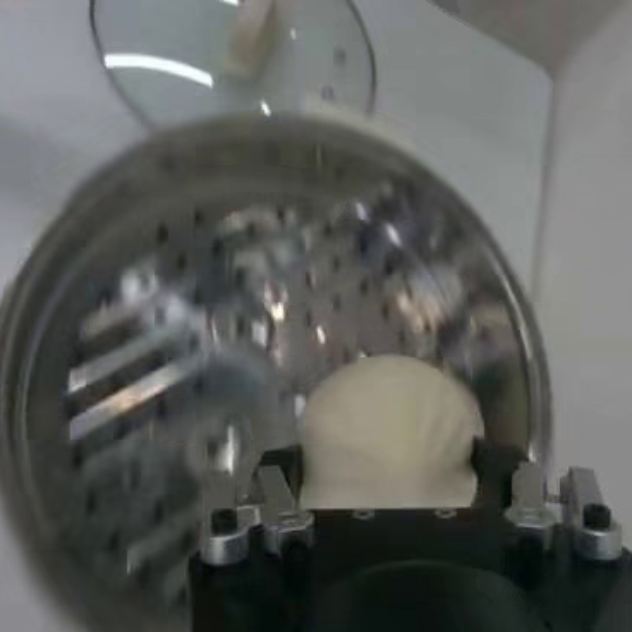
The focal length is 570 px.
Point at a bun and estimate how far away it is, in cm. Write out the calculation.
Location: (390, 430)
Endpoints: (304, 432), (483, 432)
Size in pixels = 483 - 304 = 179 px
True size ≈ 7.2 cm
Distance = focal length · true size / size in pixels = 570 · 7.2 / 179 = 22.9 cm
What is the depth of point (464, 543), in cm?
15.3
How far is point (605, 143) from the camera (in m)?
0.64
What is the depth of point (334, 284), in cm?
37.8
